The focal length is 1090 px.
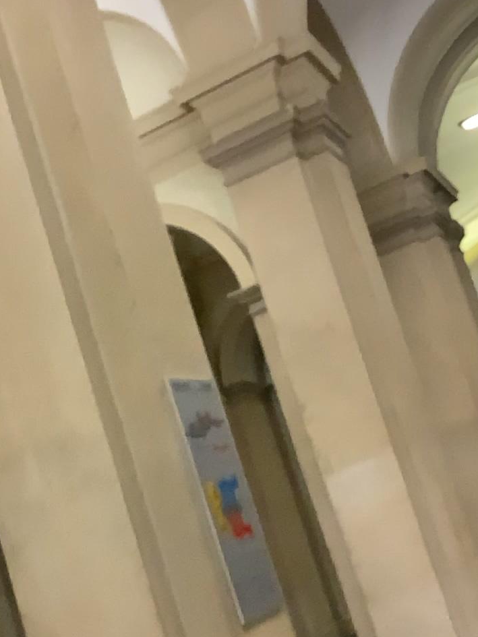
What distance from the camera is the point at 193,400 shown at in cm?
391

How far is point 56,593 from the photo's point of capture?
3.66m

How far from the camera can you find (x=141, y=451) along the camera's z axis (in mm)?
3705

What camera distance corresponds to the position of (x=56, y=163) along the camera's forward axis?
3.92 m

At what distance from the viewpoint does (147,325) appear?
3.91 meters

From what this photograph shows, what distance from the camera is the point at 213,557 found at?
3.68 m

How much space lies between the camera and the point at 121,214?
3.98m
